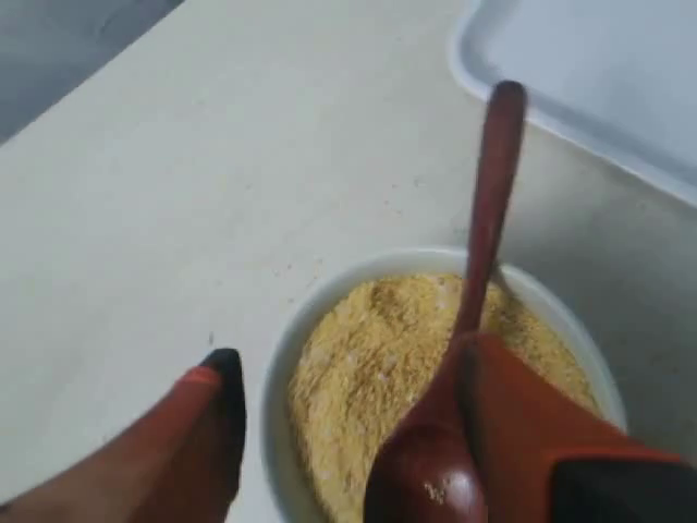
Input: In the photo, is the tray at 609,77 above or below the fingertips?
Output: The tray at 609,77 appears above the fingertips in the photo.
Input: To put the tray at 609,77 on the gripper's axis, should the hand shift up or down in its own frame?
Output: Go up.
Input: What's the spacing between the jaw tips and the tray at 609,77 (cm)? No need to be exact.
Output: That's about 20 cm.
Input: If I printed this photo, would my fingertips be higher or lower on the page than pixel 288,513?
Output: The fingertips are higher in the photo.
